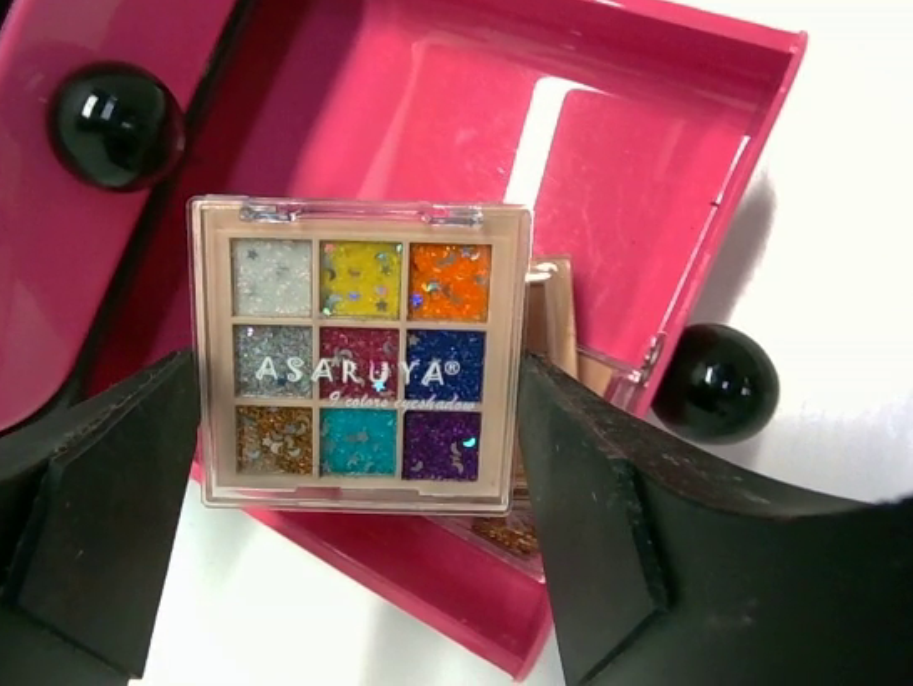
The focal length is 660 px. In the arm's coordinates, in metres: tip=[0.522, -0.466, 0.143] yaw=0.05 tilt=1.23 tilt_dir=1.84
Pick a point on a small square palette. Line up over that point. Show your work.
Small square palette: at (358, 325)
Spot straight below the gripper: (359, 367)
Gap right in the image: about 0.007 m
Gap up in the image: about 0.006 m
Image right, in the arm's axes = (cos(yaw), sin(yaw)) = (cos(0.05), sin(0.05)) = (0.999, 0.050)
Image up, in the arm's axes = (-sin(yaw), cos(yaw)) = (-0.050, 0.999)
Move = gap right * image right + gap up * image up = 0.007 * (0.999, 0.050) + 0.006 * (-0.050, 0.999) = (0.007, 0.006) m
New position = tip + move = (0.522, -0.466) + (0.007, 0.006) = (0.529, -0.460) m
Length of the move = sqrt(0.007^2 + 0.006^2) = 0.009 m
Lined up to begin with (within 0.02 m)? 0.009 < 0.02, so yes
